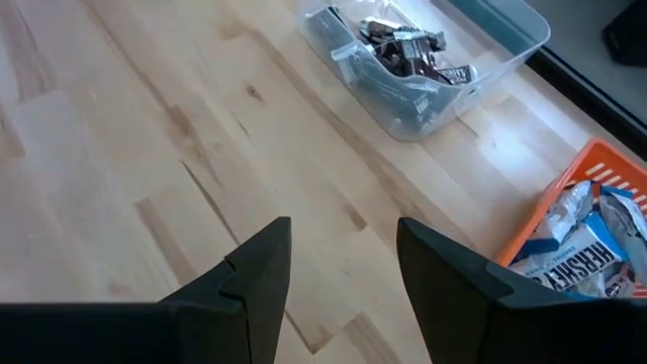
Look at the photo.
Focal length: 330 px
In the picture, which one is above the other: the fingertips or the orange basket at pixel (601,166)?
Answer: The orange basket at pixel (601,166)
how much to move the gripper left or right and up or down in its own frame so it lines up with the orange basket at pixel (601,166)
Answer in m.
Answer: 0.203m to the right; 0.022m down
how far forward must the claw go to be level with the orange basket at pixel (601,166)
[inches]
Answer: About 5.6in
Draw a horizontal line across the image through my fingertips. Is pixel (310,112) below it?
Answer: No
